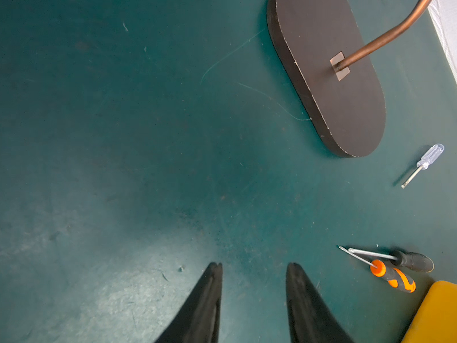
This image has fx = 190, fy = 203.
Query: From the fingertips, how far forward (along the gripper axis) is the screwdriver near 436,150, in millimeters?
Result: 255 mm
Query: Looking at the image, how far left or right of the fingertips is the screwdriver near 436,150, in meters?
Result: Right 0.323 m
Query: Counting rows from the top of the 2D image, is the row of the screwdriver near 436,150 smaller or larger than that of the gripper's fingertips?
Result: Smaller
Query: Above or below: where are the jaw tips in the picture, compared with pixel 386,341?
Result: Above
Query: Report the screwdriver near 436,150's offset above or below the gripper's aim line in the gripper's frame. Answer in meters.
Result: Down 0.042 m
